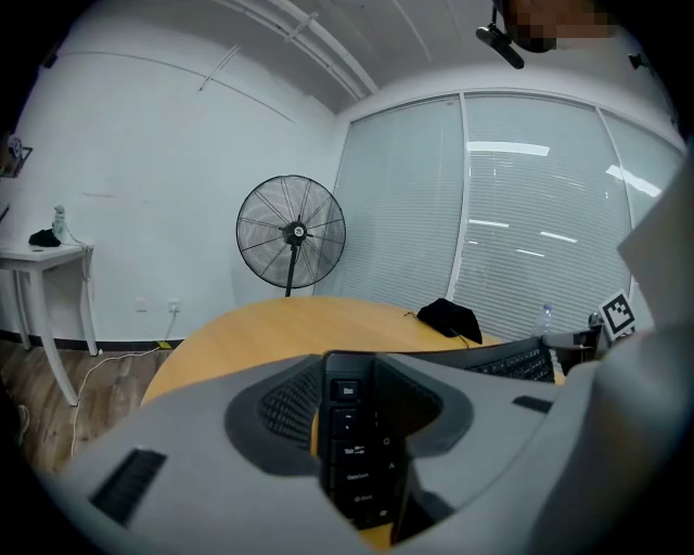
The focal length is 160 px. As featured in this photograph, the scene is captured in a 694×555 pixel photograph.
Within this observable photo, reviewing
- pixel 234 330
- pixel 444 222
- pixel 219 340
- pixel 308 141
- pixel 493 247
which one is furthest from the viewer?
pixel 308 141

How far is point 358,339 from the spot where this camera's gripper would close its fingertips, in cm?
27.5

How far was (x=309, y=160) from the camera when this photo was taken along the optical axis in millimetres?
1265

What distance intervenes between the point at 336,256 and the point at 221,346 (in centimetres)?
100.3

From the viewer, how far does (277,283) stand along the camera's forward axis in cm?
103.2

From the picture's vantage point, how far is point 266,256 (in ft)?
3.19

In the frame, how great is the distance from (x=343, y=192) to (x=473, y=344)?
137.2 centimetres

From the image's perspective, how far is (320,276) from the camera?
3.837 feet

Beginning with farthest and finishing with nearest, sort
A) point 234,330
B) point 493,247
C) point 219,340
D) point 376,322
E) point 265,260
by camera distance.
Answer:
point 265,260, point 493,247, point 376,322, point 234,330, point 219,340

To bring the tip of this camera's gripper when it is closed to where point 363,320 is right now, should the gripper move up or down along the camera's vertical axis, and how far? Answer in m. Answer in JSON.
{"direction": "down", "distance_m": 0.083}

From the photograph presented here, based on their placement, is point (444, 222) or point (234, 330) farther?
point (444, 222)

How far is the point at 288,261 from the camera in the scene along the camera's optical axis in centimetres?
107.8

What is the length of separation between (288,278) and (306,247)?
0.795 feet

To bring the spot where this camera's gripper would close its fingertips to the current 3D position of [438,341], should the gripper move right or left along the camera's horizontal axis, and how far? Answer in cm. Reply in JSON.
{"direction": "right", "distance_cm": 25.8}

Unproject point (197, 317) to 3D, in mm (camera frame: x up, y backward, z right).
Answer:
(-281, -916, -1083)

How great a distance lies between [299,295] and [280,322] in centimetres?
104.8

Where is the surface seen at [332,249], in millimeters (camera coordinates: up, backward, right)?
(203, -1157, -116)

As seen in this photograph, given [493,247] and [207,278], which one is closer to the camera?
[493,247]

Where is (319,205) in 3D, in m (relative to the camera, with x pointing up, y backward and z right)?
(0.503, -1.066, -0.201)

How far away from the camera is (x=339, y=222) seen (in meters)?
1.13

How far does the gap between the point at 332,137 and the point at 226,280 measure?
1.64m

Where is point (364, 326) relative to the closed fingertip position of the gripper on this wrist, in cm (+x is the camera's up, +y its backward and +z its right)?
(-8.8, -34.9, 3.9)

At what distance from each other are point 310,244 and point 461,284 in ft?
3.17

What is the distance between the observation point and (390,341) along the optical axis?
390mm

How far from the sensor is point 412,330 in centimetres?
50.5

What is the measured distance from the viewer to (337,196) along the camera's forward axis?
1347 millimetres

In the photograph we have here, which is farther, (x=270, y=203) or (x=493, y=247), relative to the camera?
(x=270, y=203)
